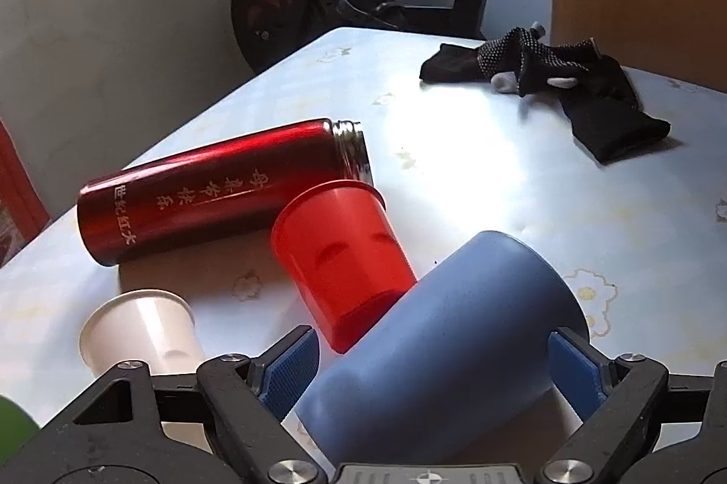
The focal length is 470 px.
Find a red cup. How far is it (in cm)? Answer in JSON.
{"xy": [338, 264], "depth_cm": 20.2}
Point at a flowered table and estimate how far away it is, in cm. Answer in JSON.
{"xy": [690, 239], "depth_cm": 25.3}
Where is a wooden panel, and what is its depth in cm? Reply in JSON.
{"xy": [690, 8], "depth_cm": 38.1}
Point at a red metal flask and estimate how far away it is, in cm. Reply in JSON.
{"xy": [219, 199], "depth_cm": 25.6}
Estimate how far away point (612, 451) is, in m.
0.064
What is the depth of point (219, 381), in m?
0.086
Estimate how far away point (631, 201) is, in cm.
28.4
